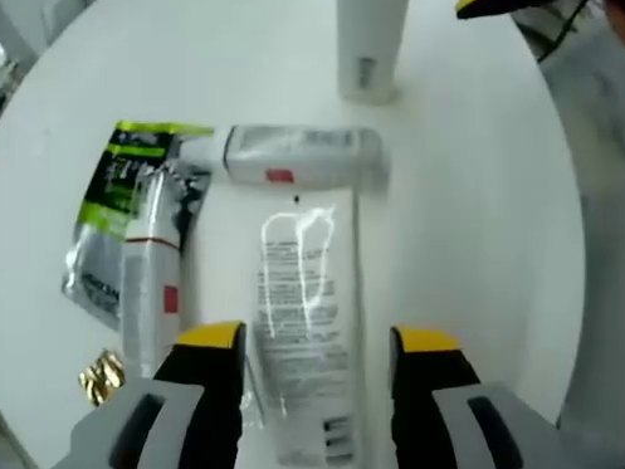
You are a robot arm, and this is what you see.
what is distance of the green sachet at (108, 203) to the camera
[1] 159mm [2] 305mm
1

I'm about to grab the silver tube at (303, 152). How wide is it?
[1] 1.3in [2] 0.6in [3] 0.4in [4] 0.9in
1

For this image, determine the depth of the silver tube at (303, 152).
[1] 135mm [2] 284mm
1

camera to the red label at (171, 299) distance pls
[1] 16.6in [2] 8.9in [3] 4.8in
3

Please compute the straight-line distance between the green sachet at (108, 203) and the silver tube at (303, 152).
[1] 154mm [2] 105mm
1

